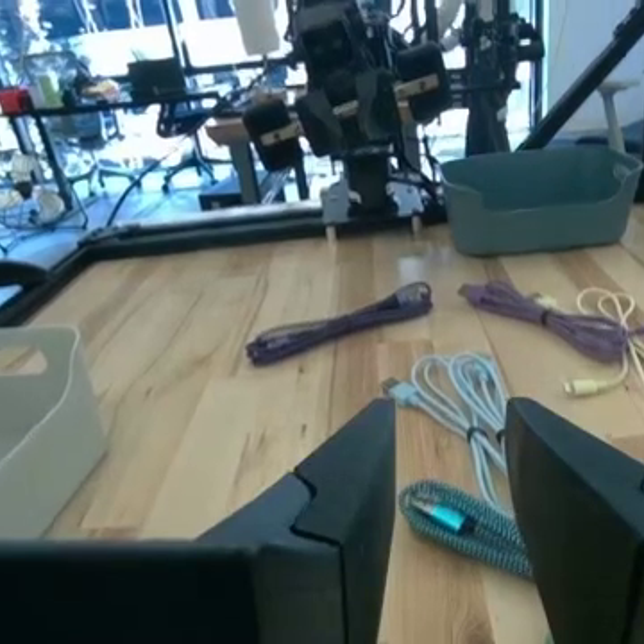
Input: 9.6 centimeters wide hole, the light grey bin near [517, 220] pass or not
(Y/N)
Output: N.
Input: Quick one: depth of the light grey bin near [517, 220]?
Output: 59.8 centimeters.
